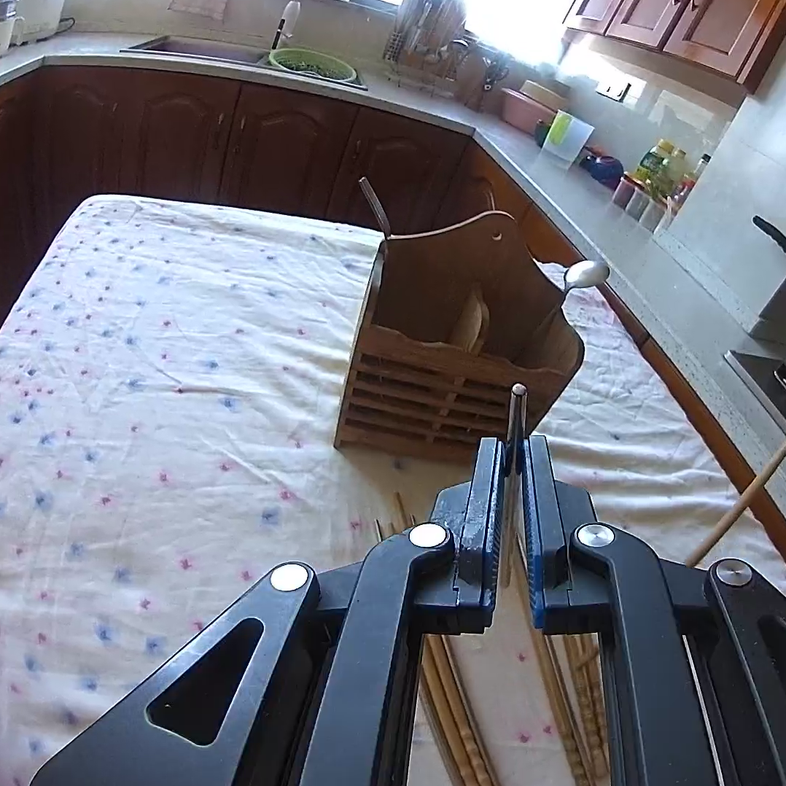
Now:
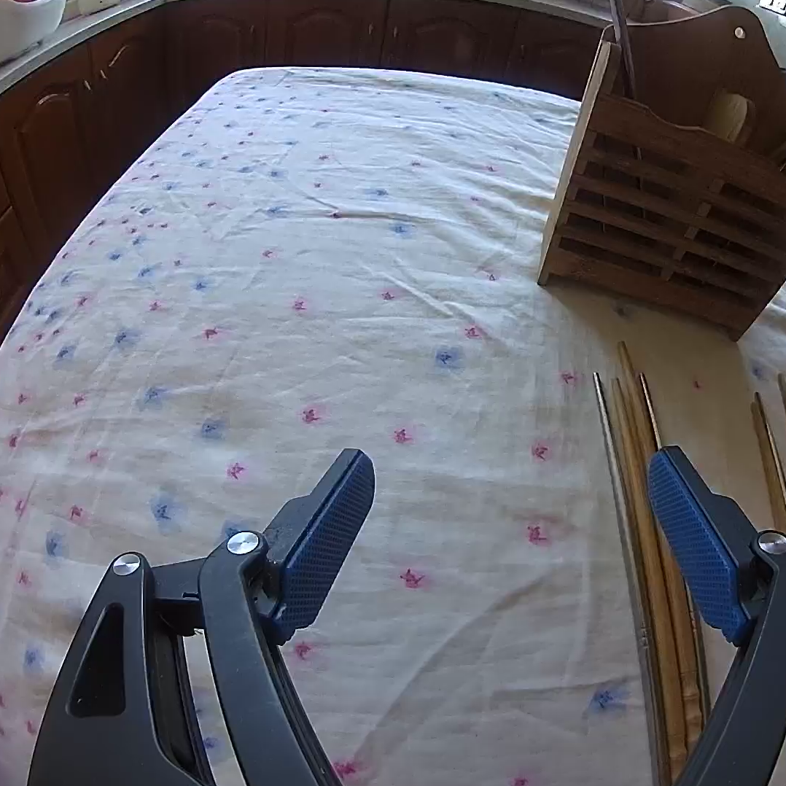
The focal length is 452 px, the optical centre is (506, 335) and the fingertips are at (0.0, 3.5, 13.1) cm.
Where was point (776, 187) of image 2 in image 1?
[509, 377]
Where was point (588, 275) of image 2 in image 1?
[371, 441]
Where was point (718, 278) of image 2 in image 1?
[472, 438]
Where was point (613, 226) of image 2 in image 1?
[384, 411]
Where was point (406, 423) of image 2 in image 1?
[248, 566]
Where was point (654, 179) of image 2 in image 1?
[409, 380]
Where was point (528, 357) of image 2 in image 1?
[325, 512]
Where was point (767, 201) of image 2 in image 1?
[503, 386]
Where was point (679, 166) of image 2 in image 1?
[427, 371]
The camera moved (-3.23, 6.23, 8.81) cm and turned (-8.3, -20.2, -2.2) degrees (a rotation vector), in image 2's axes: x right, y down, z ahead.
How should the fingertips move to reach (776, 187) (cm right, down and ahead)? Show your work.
Match in image 1: (509, 377)
Lens distortion: too large to triangulate
Depth by eye ≈ 19.0 cm
Right of the camera ≈ 13.6 cm
Down from the camera ≈ -7.5 cm
From the fingertips = (right, down, depth) - fingertips = (13.6, -7.5, 19.0) - (0.0, 3.5, 13.1) = (13.6, -11.0, 5.9) cm
Between the fingers? no
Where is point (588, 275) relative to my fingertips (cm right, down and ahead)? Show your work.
Match in image 1: (371, 441)
Lens distortion: too large to triangulate
Depth by eye ≈ 25.2 cm
Right of the camera = (x - centre x) * depth / focal length = (588 - 506) * 25.2 / 452 = 4.6 cm
Down from the camera = (y - centre y) * depth / focal length = (275 - 335) * 25.2 / 452 = -3.3 cm
From the fingertips = (right, down, depth) - fingertips = (4.6, -3.3, 25.2) - (0.0, 3.5, 13.1) = (4.6, -6.8, 12.1) cm
Between the fingers? no
